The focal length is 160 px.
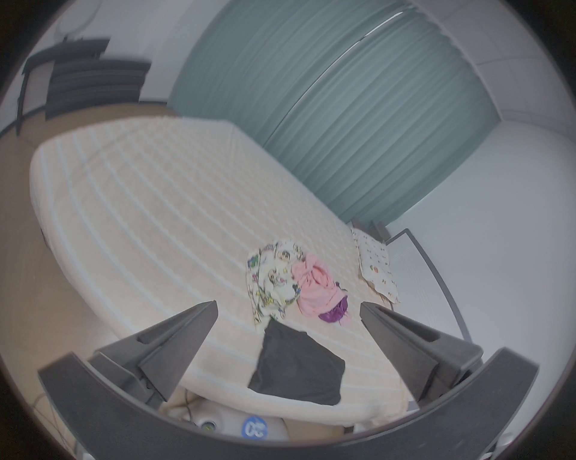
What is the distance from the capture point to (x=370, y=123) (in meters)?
1.231

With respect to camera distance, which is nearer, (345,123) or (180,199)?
(180,199)

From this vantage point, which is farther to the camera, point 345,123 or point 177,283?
point 345,123

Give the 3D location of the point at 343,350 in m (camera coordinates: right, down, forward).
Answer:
(0.225, 0.476, 0.496)

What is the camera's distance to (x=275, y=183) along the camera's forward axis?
101.7 centimetres

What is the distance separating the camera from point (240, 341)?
323mm

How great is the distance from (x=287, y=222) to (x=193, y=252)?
49.4cm

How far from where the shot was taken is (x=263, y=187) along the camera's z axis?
2.826 feet

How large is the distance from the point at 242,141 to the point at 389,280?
1.579m

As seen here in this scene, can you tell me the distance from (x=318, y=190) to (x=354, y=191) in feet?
1.355

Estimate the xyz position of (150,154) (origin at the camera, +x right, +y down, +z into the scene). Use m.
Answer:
(-0.530, -0.294, 0.446)

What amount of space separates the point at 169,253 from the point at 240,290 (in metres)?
0.216

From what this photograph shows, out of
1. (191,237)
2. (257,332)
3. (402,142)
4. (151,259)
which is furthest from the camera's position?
(402,142)

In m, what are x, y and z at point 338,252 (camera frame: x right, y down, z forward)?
(0.340, 0.151, 0.984)

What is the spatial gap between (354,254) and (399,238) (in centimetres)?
67.7

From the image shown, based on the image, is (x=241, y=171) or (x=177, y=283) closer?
(x=177, y=283)

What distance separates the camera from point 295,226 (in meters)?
0.826

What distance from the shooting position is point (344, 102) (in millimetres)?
1190

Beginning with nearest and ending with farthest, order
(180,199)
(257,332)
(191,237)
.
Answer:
(257,332) < (191,237) < (180,199)

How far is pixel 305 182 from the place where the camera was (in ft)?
5.605

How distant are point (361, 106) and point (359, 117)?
111mm

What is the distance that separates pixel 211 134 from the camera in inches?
33.16

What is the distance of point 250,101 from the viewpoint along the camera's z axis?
1353 millimetres
